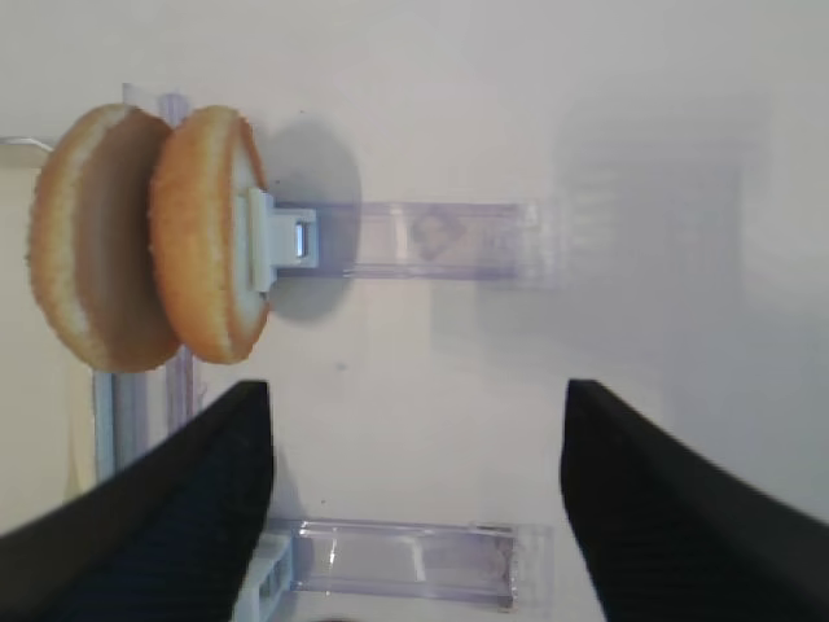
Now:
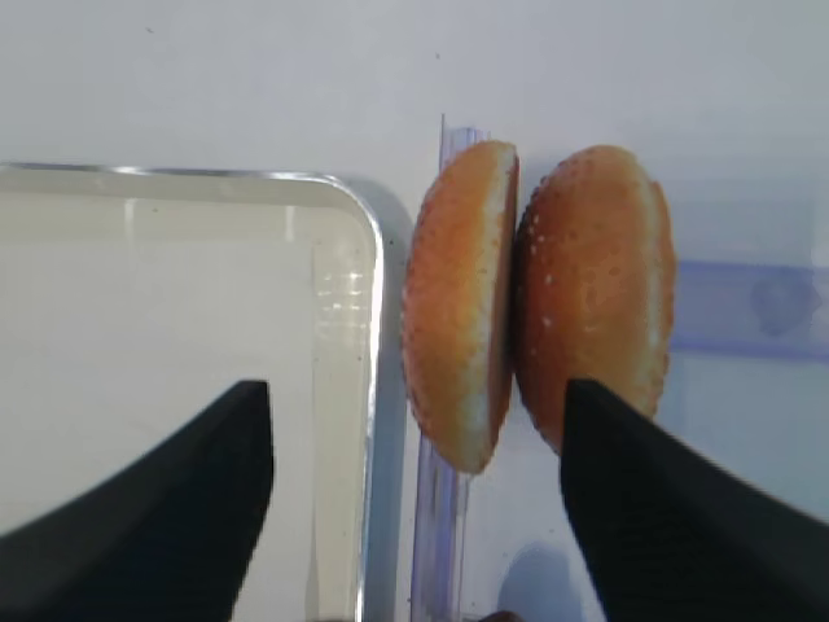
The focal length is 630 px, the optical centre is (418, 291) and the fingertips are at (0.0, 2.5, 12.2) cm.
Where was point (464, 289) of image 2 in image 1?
[46, 221]
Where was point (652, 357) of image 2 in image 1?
[215, 268]
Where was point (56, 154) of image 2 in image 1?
out of view
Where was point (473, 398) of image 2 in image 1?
[66, 306]
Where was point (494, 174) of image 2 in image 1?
[89, 130]
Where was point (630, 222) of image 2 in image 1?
[193, 165]
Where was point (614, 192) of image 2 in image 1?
[188, 142]
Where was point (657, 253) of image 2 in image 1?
[213, 188]
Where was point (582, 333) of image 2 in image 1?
[165, 254]
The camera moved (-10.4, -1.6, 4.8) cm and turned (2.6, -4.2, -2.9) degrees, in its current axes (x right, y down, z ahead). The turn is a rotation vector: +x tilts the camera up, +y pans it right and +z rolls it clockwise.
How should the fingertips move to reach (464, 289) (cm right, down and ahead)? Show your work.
Same point in image 1: (46, 221)
Lens distortion: small
Corrected for the turn = (46, 221) rotated by (-2.6, 4.2, 2.9) degrees = (110, 235)
Shift in x = 110 − 464 = -354 px
Pixels from centre = 110 − 418 = -308 px
Depth = (focal length × move right − pixels from centre × move ahead) / shift = (630 × (-10.4) − (-308) × 4.8) / (-354) = (-6552 − (-1478.4)) / (-354) = -5073.6 / (-354) = 14.3 cm
Right of the camera = (x − centre x) × depth / focal length = (464 − 418) × 14.3 / 630 = 1.0 cm
Down from the camera = (y − centre y) × depth / focal length = (289 − 291) × 14.3 / 630 = 0.0 cm
Offset = (right, down, depth) − fingertips = (1.0, 0.0, 14.3) − (0.0, 2.5, 12.2) = (1.0, -2.5, 2.1) cm
Would closing now pinch that exact spot? no
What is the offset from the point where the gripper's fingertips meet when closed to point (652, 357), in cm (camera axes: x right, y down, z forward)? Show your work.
Same point in image 1: (215, 268)
Lens distortion: small
Corrected for the turn = (215, 268) rotated by (-2.6, 4.2, 2.9) degrees = (266, 288)
Shift in x = 266 − 652 = -386 px
Pixels from centre = 266 − 418 = -152 px
Depth = (focal length × move right − pixels from centre × move ahead) / shift = (630 × (-10.4) − (-152) × 4.8) / (-386) = (-6552 − (-729.6)) / (-386) = -5822.4 / (-386) = 15.1 cm
Right of the camera = (x − centre x) × depth / focal length = (652 − 418) × 15.1 / 630 = 5.6 cm
Down from the camera = (y − centre y) × depth / focal length = (357 − 291) × 15.1 / 630 = 1.6 cm
Offset = (right, down, depth) − fingertips = (5.6, 1.6, 15.1) − (0.0, 2.5, 12.2) = (5.6, -0.9, 2.9) cm
Would closing now pinch that exact spot? no
